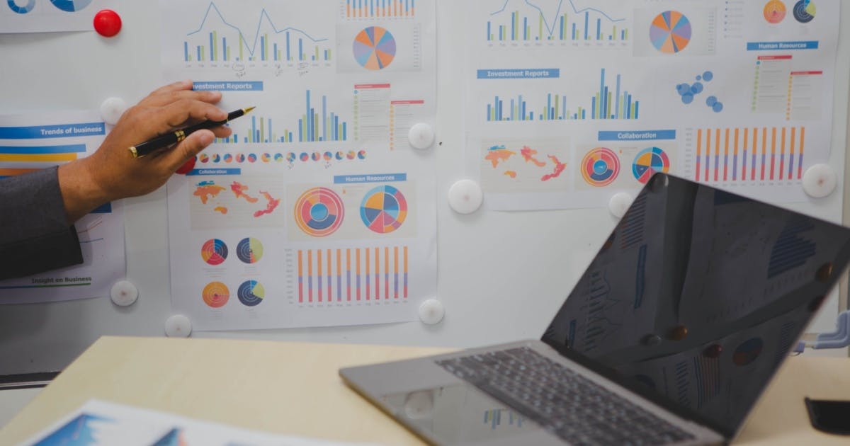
- camera depth of the black pen (meters): 1.22
- direct distance the surface at (516, 161)–the black pen at pixel (181, 134) (meters): 0.37
- depth at the surface at (516, 161) (meters): 1.33
- Euclidean distance the surface at (499, 161) to the surface at (329, 21) (meters): 0.24
- the surface at (329, 21) depth (meters): 1.29
- the surface at (499, 161) distance to camera (meters): 1.33
- camera range to the surface at (696, 163) (meters): 1.34
